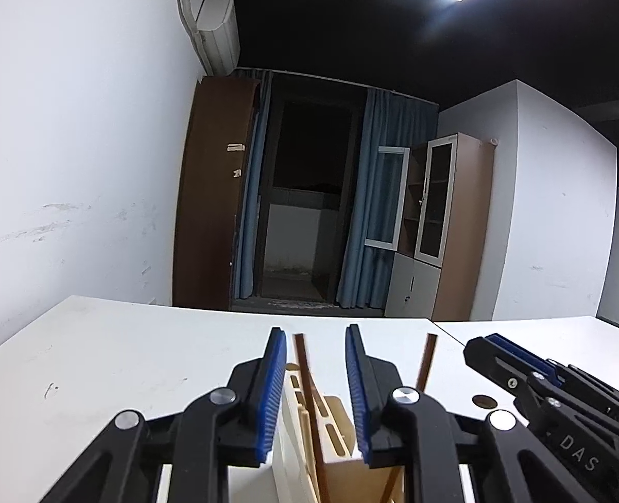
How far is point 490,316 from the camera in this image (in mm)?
1956

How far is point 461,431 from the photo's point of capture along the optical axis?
64 millimetres

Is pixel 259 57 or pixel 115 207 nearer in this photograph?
pixel 115 207

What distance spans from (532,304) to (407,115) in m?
2.128

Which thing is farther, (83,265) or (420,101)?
(420,101)

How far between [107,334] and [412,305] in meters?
2.256

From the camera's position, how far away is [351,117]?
2.925 meters

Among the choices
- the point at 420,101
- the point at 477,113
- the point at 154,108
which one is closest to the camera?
the point at 154,108

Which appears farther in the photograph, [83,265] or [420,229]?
[420,229]

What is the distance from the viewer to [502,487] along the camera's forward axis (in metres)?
0.043

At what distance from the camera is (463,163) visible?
1986 mm

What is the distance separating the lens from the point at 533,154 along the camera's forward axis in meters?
1.782

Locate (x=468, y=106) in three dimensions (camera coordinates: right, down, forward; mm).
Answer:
(1405, -1313, 2357)

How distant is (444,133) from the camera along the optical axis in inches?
108.56

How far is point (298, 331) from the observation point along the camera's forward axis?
2.471ft

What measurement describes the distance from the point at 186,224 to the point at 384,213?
1.813m

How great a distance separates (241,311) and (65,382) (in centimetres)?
237.0

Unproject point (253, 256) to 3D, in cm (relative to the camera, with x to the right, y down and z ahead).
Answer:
(-53.7, 4.3, 298.5)

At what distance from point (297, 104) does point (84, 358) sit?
2962 mm

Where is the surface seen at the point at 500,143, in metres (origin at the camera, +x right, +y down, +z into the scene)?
(1.414, -0.820, 1.945)

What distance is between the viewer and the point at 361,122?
9.565 ft

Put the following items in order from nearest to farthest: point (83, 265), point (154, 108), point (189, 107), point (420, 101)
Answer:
point (83, 265), point (154, 108), point (189, 107), point (420, 101)

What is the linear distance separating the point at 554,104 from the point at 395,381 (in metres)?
2.808
